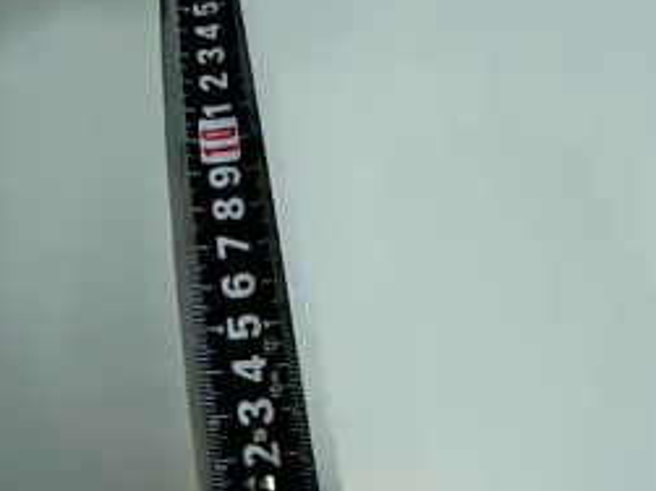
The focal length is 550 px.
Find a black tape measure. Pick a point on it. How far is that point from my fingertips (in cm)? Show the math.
Where the fingertips would meet: at (292, 490), depth ≈ 12.5 cm
Black tape measure: at (244, 348), depth ≈ 12.1 cm
Forward = object depth - fingertip depth = 12.1 - 12.5 = -0.4 cm
Right of the fingertips ≈ -1.1 cm
Down from the fingertips ≈ -3.7 cm
Total distance = √(forward² + right² + down²) = √((-0.4)² + (-1.1)² + (-3.7)²) = 3.9 cm
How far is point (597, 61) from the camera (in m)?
0.17
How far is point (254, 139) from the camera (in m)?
0.14
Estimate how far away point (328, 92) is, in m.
0.16
